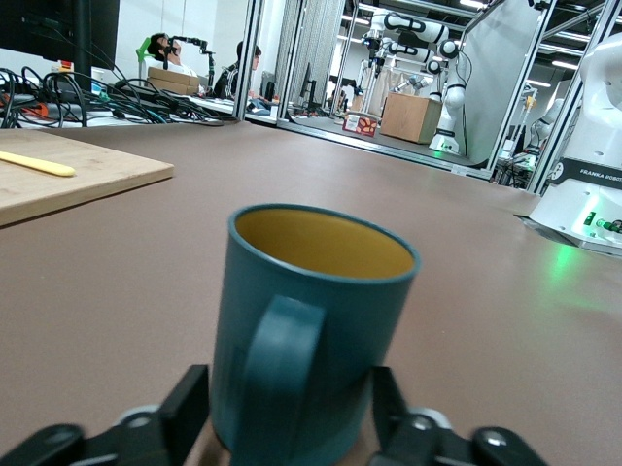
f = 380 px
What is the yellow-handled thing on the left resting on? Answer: A light wooden board
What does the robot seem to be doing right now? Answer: It seems to be grasping a teal mug with its gripper.
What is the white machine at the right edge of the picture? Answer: It looks like the base of a white robot arm, with a green light glowing on it.
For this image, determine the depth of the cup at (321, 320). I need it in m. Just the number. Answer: 0.117
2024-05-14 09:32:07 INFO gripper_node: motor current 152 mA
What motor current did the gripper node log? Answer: 152 mA
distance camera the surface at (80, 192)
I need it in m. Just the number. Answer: 0.371
